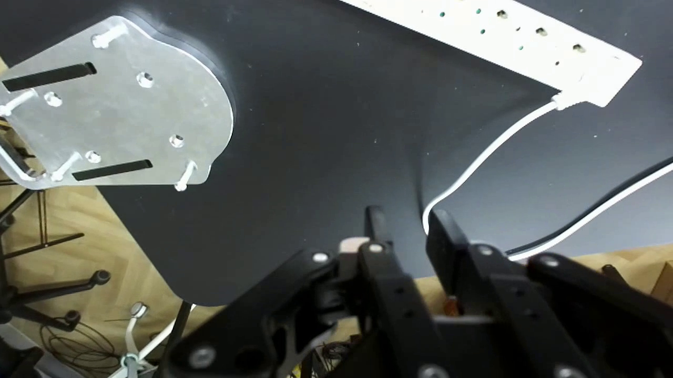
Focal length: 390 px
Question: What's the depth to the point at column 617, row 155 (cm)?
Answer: 46.1 centimeters.

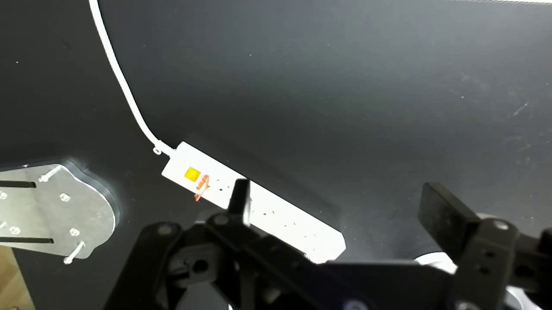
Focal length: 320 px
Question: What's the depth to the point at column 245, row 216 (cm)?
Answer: 13.1 centimeters.

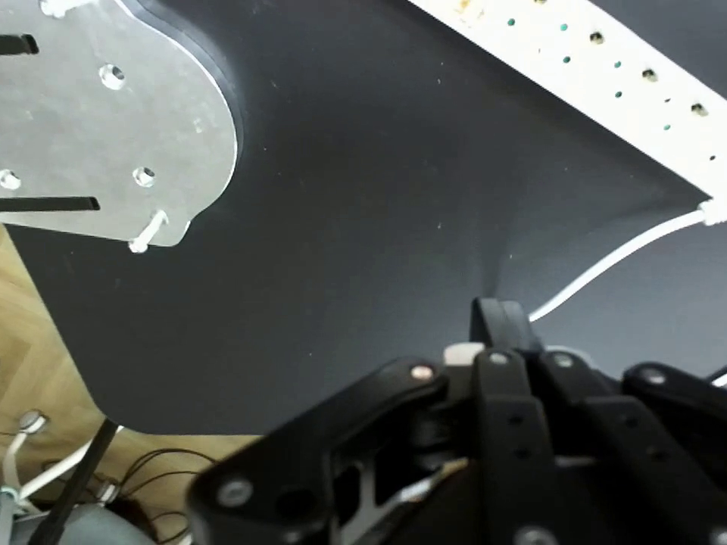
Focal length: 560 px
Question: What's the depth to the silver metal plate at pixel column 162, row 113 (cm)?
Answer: 37.8 centimeters.

